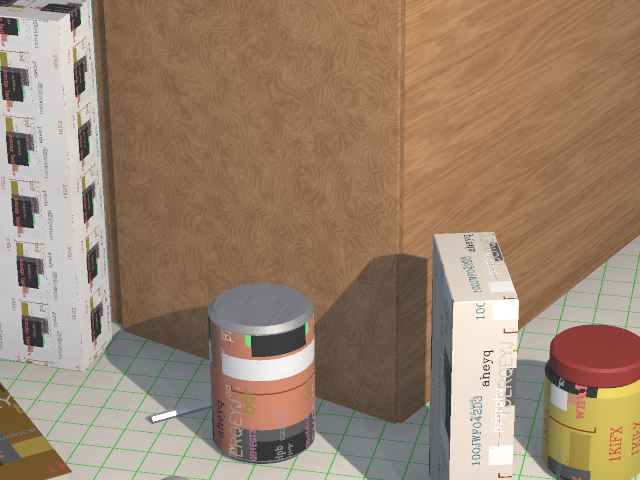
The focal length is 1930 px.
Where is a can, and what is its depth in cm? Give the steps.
Pixel: (262, 372)
Endpoints: (260, 283), (264, 463)
Span in the image = sqrt((264 - 260)^2 + (463 - 283)^2) = 180 px
Actual span: about 12.7 cm
Depth = focal length * actual span / span in the image = 1930 * 12.7 / 180 = 136.2 cm
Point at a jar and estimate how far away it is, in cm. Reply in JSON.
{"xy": [592, 404], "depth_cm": 129.8}
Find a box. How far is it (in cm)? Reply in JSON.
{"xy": [472, 359], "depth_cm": 120.0}
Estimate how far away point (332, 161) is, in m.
1.356
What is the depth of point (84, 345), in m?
1.481
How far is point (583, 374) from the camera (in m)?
1.295
